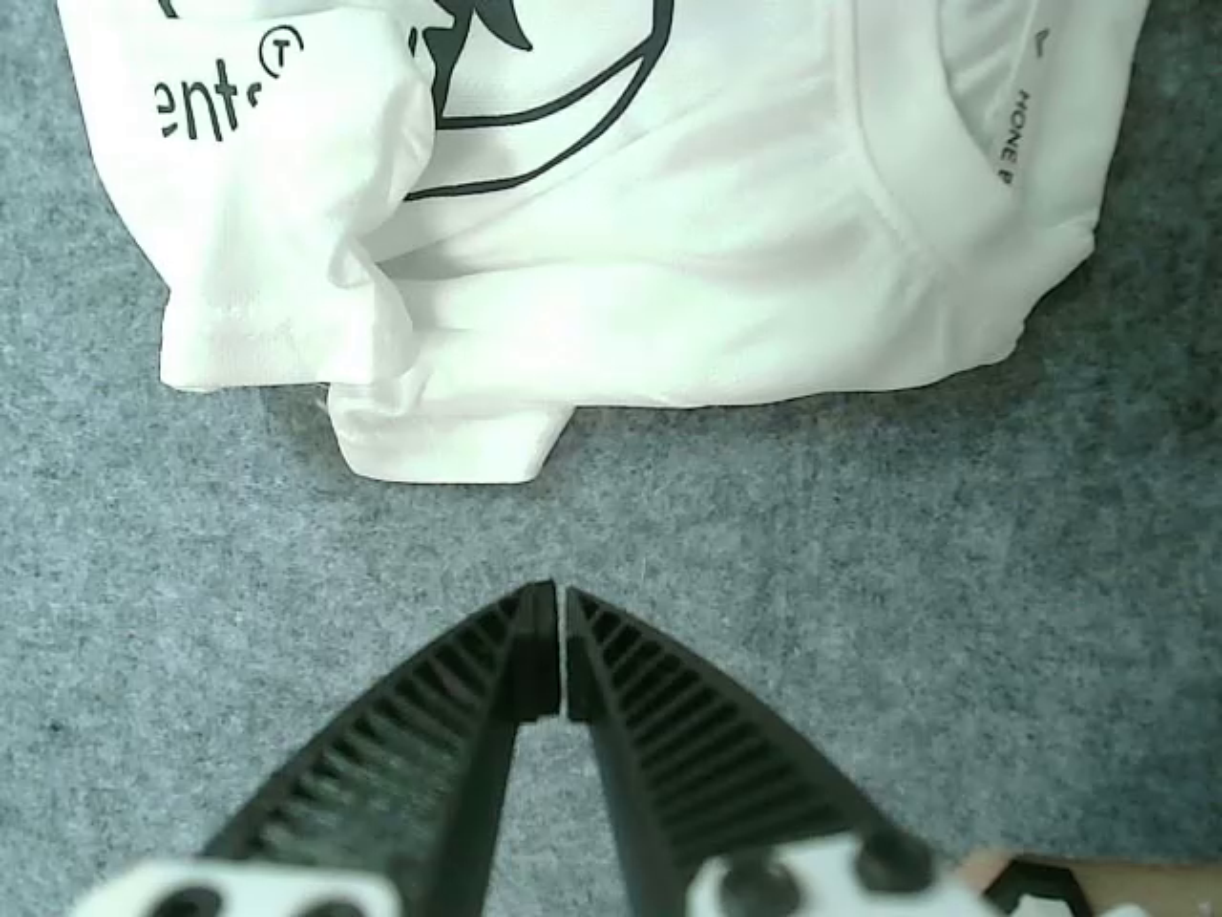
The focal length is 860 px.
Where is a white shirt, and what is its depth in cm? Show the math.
Pixel: (631, 230)
Edge pixels: (136, 241), (1093, 241)
Size in the image = 1093 - 136 = 957 px
Real size ≈ 23.3 cm
Distance from the camera = focal length · real size / size in the image = 860 · 23.3 / 957 = 20.9 cm
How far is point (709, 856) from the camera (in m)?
0.078
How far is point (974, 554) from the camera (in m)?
0.201
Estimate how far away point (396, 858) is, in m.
0.078
